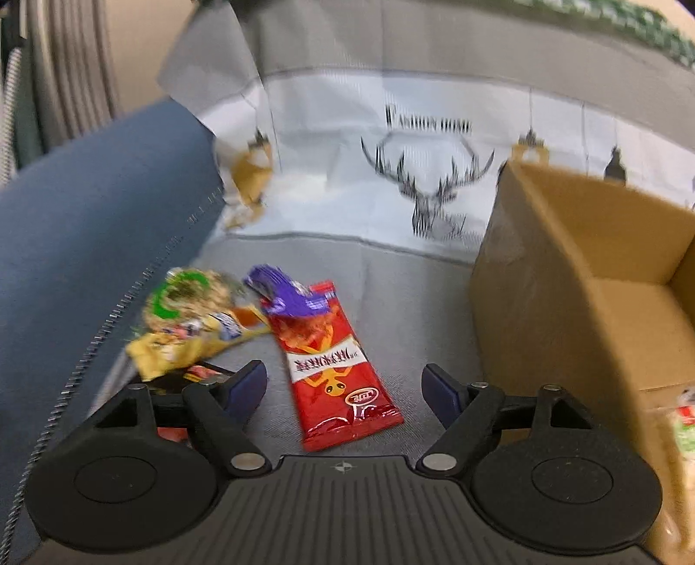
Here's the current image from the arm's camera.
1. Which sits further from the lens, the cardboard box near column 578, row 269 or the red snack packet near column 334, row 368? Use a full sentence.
Comparing the red snack packet near column 334, row 368 with the cardboard box near column 578, row 269, the object at greater depth is the red snack packet.
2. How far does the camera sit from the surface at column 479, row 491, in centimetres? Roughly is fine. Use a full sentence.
The surface at column 479, row 491 has a depth from the camera of 5 cm.
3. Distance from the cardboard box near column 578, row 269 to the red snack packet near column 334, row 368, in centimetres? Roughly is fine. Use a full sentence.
distance from the red snack packet near column 334, row 368 to the cardboard box near column 578, row 269 is roughly 17 cm
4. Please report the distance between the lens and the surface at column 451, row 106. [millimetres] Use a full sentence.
The estimated depth of the surface at column 451, row 106 from the camera is 386 mm.
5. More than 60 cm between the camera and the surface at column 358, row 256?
No
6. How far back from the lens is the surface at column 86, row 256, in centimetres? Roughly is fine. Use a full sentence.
The surface at column 86, row 256 sits 19 cm from the camera.
